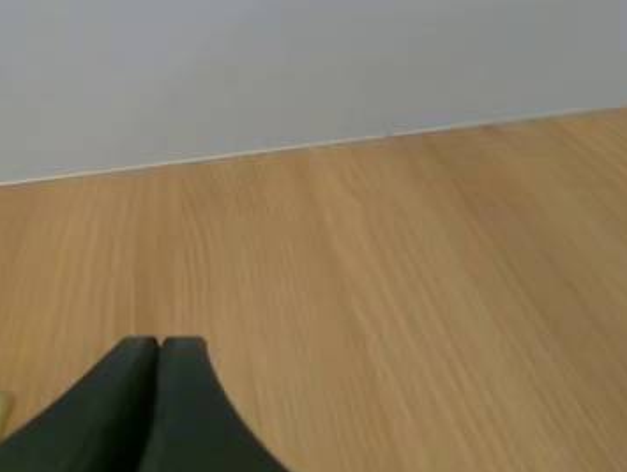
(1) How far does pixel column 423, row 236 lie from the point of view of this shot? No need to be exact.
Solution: 40 centimetres
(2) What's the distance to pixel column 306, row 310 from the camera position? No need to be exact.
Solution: 35 centimetres
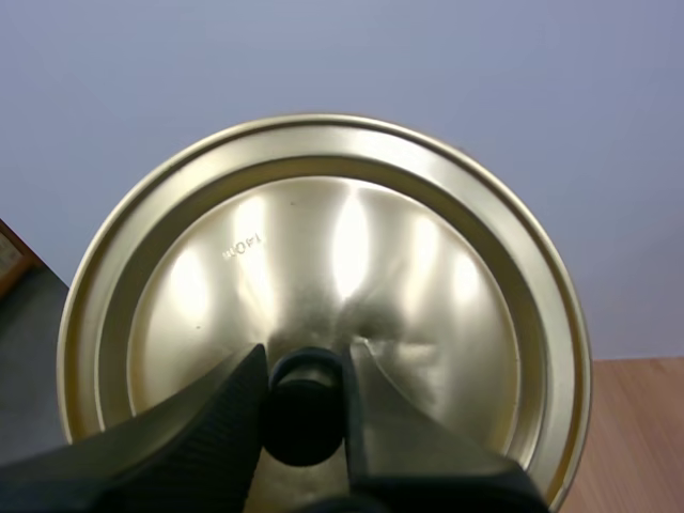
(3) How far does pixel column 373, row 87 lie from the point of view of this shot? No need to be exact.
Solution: 29 centimetres
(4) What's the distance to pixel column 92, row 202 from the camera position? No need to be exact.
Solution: 38 centimetres
